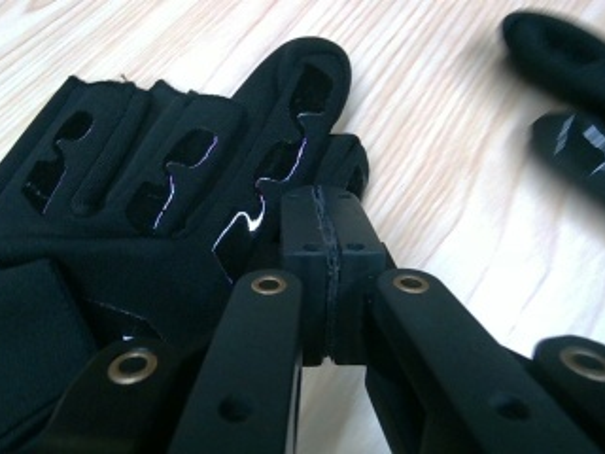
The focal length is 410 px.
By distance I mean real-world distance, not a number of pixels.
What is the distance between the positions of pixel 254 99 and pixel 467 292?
0.271 feet

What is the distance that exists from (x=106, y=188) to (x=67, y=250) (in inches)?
0.76

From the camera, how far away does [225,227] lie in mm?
102

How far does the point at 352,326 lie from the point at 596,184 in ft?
0.28

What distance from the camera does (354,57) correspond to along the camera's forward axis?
0.464 feet

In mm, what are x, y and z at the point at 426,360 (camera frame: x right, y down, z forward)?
(17, 18, 57)

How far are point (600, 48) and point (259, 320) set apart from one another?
0.13m

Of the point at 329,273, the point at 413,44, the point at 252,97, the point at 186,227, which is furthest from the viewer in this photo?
the point at 413,44

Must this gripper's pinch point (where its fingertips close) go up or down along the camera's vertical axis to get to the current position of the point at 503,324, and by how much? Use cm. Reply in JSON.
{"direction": "down", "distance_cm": 2.4}

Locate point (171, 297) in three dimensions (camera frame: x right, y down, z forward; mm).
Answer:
(-32, 17, 97)

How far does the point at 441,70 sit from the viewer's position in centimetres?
14.0

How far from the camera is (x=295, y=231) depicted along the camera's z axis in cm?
8.8

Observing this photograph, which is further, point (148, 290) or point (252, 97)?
point (252, 97)

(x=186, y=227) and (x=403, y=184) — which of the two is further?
(x=403, y=184)

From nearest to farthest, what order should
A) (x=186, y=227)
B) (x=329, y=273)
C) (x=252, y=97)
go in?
(x=329, y=273) < (x=186, y=227) < (x=252, y=97)

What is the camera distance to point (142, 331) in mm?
96

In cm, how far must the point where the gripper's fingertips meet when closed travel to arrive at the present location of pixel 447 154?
5.0

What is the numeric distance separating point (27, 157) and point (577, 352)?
140 millimetres

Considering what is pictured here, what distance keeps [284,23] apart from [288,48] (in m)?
0.02

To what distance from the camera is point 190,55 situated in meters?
0.14

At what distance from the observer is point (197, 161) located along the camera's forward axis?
0.11 meters

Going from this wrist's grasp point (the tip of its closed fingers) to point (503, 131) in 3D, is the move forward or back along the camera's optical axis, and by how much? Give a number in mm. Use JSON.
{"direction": "forward", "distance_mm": 21}

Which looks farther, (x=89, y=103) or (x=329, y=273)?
(x=89, y=103)

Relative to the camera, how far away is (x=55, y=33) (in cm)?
14.1

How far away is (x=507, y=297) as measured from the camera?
114 mm

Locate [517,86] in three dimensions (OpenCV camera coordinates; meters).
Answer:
(0.071, -0.047, 0.139)

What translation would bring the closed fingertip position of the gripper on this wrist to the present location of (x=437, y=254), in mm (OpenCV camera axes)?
(33, 6, 6)
